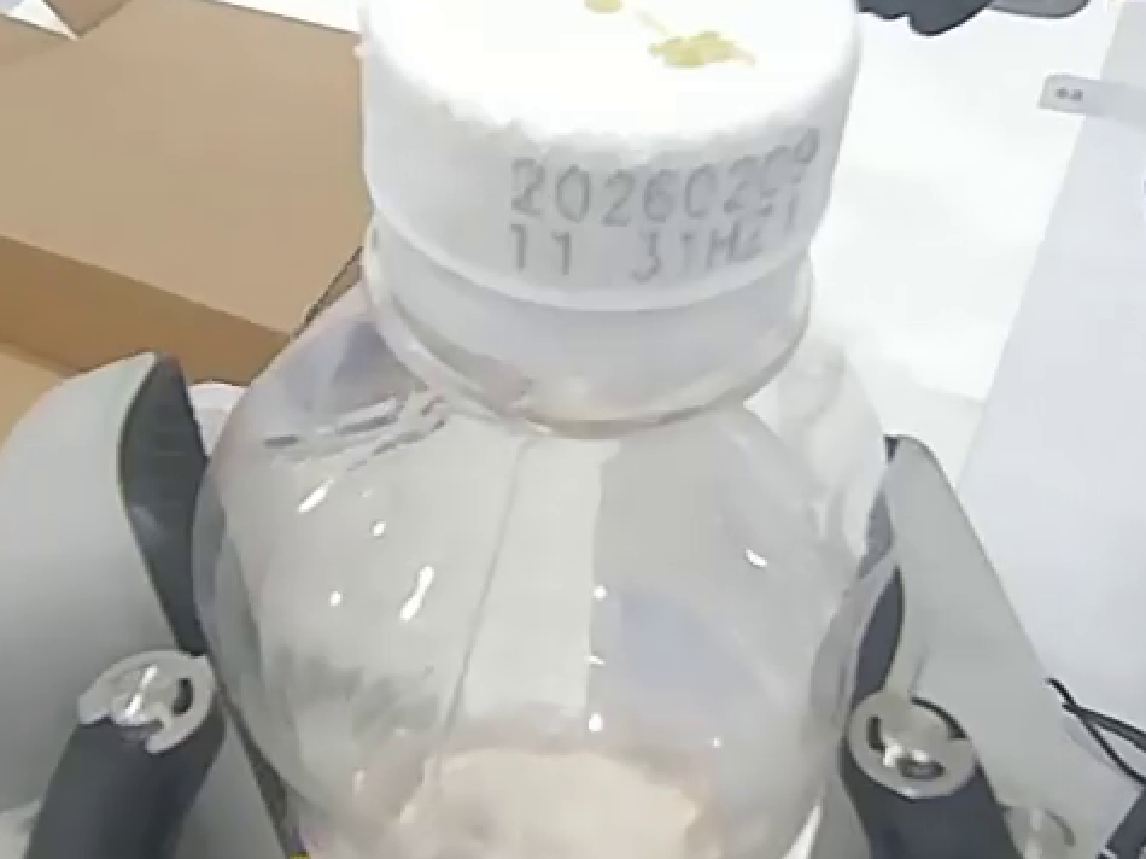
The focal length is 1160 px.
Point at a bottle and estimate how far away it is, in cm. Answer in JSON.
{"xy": [531, 536], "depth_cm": 9.3}
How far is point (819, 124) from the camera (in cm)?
7.7
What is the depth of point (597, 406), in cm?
8.8
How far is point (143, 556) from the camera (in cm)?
10.4
